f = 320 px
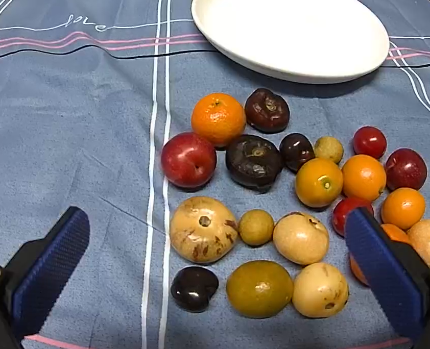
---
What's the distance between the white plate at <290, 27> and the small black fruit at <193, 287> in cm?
About 33.7 centimetres
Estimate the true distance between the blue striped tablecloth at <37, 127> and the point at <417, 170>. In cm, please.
About 35.0 centimetres
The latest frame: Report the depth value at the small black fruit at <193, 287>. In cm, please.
About 18.6 centimetres
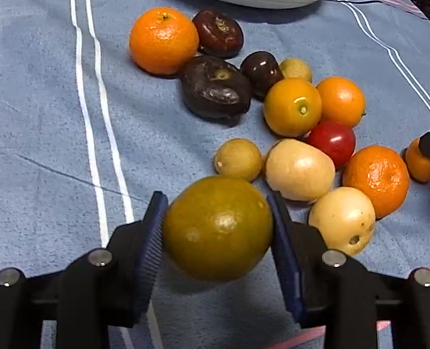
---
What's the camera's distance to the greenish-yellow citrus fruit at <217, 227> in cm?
About 9.6 centimetres
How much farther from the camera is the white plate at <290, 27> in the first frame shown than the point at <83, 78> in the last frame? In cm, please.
19.9 centimetres
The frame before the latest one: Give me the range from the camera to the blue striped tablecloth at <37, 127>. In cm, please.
About 27.2 centimetres
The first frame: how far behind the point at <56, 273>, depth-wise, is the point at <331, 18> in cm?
About 30.0 centimetres
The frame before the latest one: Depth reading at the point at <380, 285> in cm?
About 8.4 centimetres
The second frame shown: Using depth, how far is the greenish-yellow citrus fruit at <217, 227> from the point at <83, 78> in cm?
About 13.1 centimetres
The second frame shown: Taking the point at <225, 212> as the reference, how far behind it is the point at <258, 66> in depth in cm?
About 9.7 centimetres
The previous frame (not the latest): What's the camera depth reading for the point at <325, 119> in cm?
About 28.9 centimetres
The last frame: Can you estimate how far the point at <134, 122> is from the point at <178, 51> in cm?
About 5.2 centimetres
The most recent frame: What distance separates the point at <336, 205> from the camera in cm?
About 15.0 centimetres
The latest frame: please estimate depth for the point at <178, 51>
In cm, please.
About 18.0 centimetres
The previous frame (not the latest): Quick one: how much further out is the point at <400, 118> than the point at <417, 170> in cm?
About 6.6 centimetres
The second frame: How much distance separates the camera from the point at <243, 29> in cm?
About 24.6 centimetres
